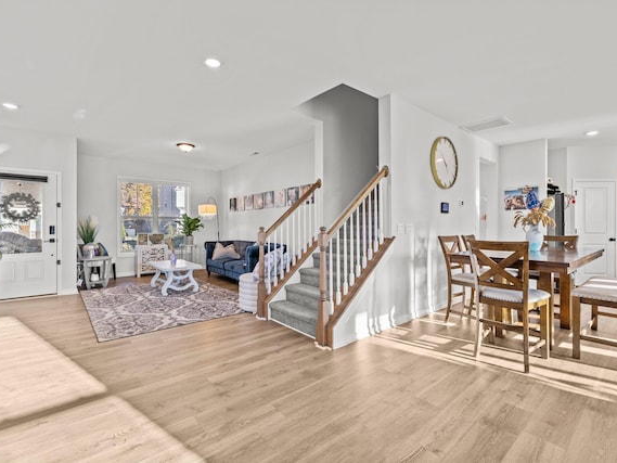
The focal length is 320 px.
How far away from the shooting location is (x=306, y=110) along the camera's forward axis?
15.0ft

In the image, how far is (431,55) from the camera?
9.59 ft

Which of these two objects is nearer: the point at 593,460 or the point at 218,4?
the point at 593,460

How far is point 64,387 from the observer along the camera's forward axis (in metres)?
2.31

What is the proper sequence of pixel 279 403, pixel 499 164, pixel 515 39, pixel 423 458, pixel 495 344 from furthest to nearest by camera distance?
pixel 499 164, pixel 495 344, pixel 515 39, pixel 279 403, pixel 423 458

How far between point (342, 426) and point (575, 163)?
23.3ft

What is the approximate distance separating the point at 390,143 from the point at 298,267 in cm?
191

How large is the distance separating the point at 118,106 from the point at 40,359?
3.13m

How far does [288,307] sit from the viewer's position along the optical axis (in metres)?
3.78

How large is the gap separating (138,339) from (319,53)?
333cm

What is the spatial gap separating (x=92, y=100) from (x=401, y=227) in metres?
4.15

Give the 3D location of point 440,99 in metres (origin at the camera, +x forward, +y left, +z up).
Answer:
(3.87, -1.57, 1.58)

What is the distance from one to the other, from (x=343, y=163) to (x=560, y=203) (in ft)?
13.7

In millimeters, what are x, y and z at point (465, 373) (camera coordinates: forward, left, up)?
(2593, -1248, -1132)

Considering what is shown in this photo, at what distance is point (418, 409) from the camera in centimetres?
210

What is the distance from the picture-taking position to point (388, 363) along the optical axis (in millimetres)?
2761

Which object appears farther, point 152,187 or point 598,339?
point 152,187

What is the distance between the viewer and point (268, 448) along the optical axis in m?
1.71

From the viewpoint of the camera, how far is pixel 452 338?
11.0 ft

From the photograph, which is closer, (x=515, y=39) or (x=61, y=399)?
(x=61, y=399)

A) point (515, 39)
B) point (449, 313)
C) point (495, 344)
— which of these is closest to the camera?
point (515, 39)

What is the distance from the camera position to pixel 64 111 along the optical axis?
4260mm

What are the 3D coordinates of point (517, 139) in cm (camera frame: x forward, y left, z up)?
(575, -366, 162)
